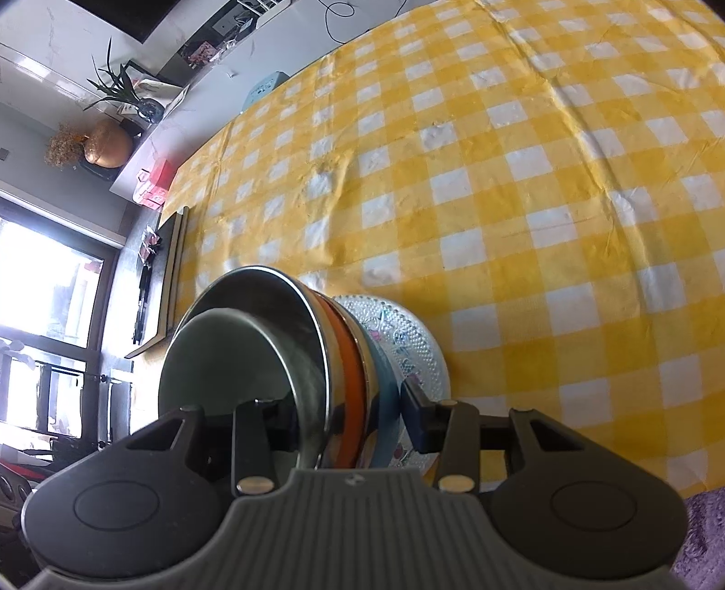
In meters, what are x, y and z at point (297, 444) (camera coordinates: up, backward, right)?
(-0.045, -0.096, -0.020)

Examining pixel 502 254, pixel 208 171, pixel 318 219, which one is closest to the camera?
pixel 502 254

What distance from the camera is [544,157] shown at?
206 mm

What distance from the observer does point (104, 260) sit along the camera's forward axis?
79.91 inches

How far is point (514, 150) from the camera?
221 mm

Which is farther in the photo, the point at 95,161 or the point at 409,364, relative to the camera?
the point at 95,161

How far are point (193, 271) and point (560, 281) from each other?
16.30 inches

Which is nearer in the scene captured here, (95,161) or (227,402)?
(227,402)

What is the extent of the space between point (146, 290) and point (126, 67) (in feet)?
5.72

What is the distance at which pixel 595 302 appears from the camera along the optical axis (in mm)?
165

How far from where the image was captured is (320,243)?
0.29 metres

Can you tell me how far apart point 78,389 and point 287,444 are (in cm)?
231.8

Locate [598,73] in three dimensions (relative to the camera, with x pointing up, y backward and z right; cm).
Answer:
(19.1, -19.3, 20.2)

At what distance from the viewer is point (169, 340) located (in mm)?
396

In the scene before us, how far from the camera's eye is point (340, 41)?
3.881 feet

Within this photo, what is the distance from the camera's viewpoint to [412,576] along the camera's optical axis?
34 millimetres

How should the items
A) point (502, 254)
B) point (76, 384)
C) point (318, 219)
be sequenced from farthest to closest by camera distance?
point (76, 384) > point (318, 219) > point (502, 254)

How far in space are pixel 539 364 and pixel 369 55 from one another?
0.41m

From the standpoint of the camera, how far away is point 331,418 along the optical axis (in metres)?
0.10

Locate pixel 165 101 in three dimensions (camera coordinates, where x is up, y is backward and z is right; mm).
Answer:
(1093, -1452, -1087)

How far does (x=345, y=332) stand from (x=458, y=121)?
0.23 m

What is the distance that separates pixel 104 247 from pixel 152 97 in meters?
1.24
